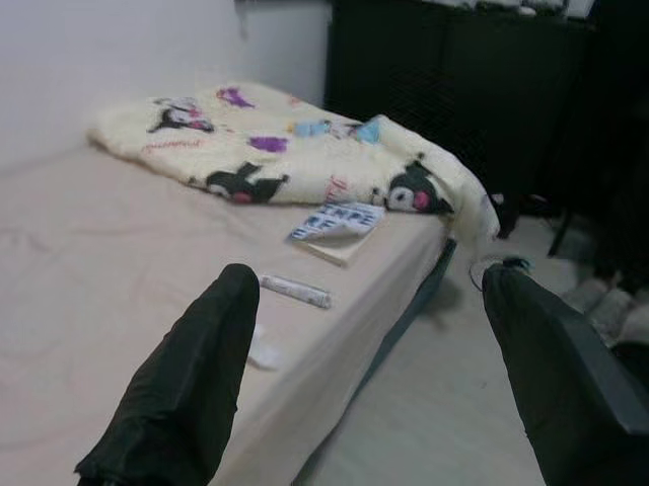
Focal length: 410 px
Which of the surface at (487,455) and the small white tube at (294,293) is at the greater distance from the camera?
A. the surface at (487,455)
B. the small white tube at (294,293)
A
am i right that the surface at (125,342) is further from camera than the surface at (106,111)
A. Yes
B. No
B
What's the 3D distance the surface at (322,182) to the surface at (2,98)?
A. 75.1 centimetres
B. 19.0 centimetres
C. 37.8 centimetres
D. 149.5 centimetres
A
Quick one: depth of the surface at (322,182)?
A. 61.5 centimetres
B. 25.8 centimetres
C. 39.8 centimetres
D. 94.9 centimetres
D
